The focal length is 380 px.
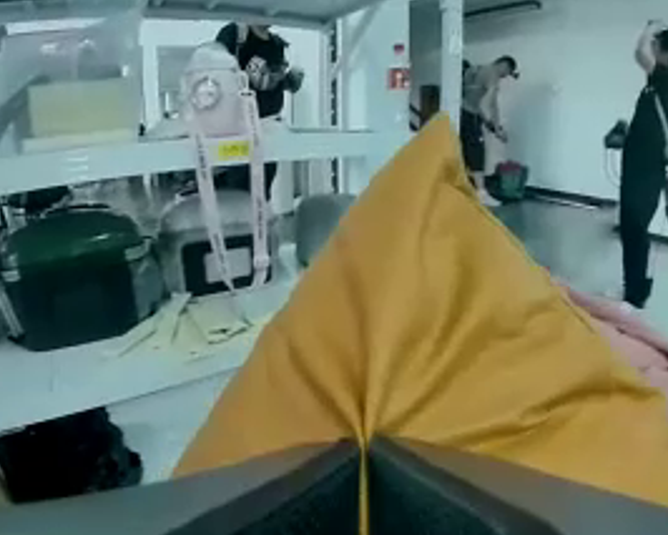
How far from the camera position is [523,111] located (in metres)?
4.142

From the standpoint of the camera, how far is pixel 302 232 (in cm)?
117.2

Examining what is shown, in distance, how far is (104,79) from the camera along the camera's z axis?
0.527 m

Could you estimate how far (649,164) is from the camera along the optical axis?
1793mm

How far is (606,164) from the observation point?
11.674 ft

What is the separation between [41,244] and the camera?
0.668 m

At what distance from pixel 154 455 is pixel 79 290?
23.05 inches

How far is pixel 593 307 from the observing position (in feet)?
1.224

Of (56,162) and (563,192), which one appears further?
(563,192)

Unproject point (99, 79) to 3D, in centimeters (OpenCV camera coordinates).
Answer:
(-38.1, -29.5, 52.3)

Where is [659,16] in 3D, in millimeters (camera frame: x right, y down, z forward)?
(3308, -2591, 2628)

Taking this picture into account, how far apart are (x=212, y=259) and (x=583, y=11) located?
187.55 inches

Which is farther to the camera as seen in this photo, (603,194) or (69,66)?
(603,194)

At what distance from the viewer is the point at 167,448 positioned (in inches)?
41.08

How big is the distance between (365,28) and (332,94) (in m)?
0.289

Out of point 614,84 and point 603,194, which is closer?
point 614,84

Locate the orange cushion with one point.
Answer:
(448,305)

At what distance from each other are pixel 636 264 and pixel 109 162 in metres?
2.678
